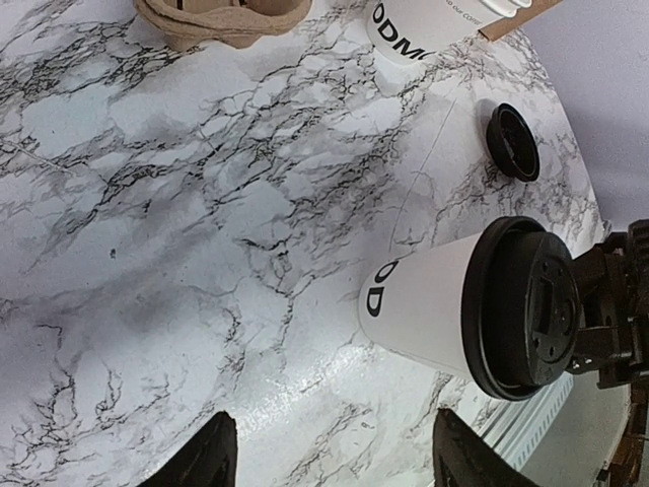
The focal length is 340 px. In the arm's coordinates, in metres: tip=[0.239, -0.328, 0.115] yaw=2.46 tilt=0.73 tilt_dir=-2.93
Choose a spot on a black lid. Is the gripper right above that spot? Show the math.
Black lid: at (521, 306)
Where the gripper would land: (243, 363)
Offset right in the picture ≈ 0.075 m
Offset up in the picture ≈ 0.033 m
Picture right, in the arm's axes = (cos(yaw), sin(yaw)) = (cos(2.46), sin(2.46)) = (-0.777, 0.630)
Picture up, in the arm's axes = (-sin(yaw), cos(yaw)) = (-0.630, -0.777)
Move = offset right × picture right + offset up × picture up = 0.075 × (-0.777, 0.630) + 0.033 × (-0.630, -0.777) = (-0.079, 0.022) m
Goal = tip + move = (0.239, -0.328) + (-0.079, 0.022) = (0.160, -0.306) m
Distance to move = √((-0.079)² + 0.022²) = 0.082 m
Lined up (within 0.02 m)? 0.082 ≥ 0.02, so no
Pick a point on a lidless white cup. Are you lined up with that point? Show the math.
Lidless white cup: at (407, 29)
Where the gripper would land: (243, 363)
Offset right in the picture ≈ 0.108 m
Offset up in the picture ≈ 0.241 m
Picture right, in the arm's axes = (cos(yaw), sin(yaw)) = (cos(2.46), sin(2.46)) = (-0.777, 0.630)
Picture up, in the arm's axes = (-sin(yaw), cos(yaw)) = (-0.630, -0.777)
Move = offset right × picture right + offset up × picture up = 0.108 × (-0.777, 0.630) + 0.241 × (-0.630, -0.777) = (-0.236, -0.119) m
Goal = tip + move = (0.239, -0.328) + (-0.236, -0.119) = (0.003, -0.447) m
Distance to move = √((-0.236)² + (-0.119)²) = 0.264 m
Lined up (within 0.02 m)? 0.264 ≥ 0.02, so no
